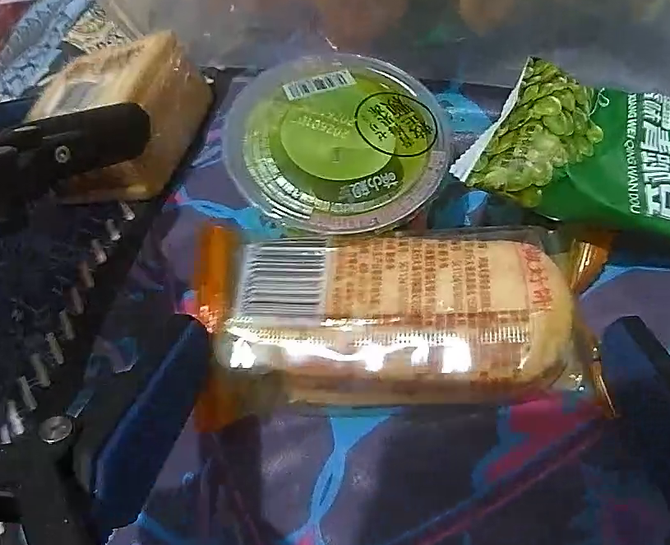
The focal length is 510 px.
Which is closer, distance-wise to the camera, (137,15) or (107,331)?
(107,331)

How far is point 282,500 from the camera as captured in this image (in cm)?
11.7

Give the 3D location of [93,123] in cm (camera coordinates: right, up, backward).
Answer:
(-7.7, 4.3, -14.1)

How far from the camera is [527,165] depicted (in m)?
0.104

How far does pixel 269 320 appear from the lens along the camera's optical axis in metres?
0.111

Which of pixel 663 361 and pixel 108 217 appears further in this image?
pixel 108 217

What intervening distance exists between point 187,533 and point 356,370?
69 millimetres

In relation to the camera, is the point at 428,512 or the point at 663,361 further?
the point at 428,512

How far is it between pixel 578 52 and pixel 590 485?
0.115m

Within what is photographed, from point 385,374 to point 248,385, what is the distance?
32 mm

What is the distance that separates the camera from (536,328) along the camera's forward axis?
0.099 m

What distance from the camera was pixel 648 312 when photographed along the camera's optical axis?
0.356 ft

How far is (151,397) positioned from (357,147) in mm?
74

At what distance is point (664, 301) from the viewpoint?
107 millimetres

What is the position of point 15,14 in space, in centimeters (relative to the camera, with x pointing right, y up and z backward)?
(-59.2, 41.7, -68.9)

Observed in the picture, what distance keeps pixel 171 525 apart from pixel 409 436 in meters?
0.070

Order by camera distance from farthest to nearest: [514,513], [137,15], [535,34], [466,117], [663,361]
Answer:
[137,15] > [466,117] > [535,34] > [514,513] > [663,361]

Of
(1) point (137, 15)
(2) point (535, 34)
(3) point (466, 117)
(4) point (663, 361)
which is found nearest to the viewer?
(4) point (663, 361)

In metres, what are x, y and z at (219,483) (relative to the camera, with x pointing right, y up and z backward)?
(-0.031, -0.056, -0.124)

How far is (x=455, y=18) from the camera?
0.129 meters

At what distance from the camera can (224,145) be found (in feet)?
0.408

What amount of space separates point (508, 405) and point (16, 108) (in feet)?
0.720

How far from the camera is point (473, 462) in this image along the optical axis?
10.9cm
